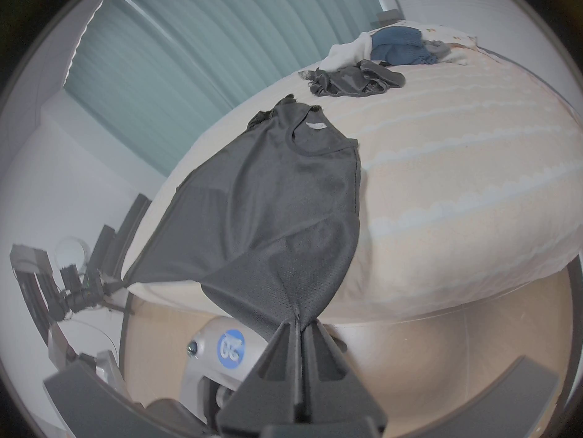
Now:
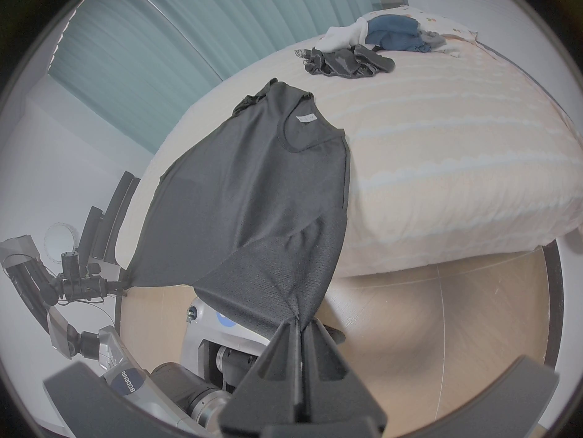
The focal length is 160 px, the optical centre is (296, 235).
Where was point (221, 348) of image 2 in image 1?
[221, 387]
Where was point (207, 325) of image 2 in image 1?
[207, 363]
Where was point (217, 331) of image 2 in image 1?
[218, 371]
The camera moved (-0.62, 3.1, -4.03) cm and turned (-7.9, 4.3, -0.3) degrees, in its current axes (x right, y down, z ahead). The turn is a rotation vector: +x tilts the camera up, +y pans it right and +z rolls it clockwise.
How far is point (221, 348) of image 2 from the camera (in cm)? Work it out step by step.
Match in image 1: (221, 387)
Lens distortion: too large to triangulate
Depth ≈ 40.6 cm
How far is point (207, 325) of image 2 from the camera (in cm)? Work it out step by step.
Match in image 1: (207, 363)
Lens distortion: too large to triangulate
Depth ≈ 38.1 cm
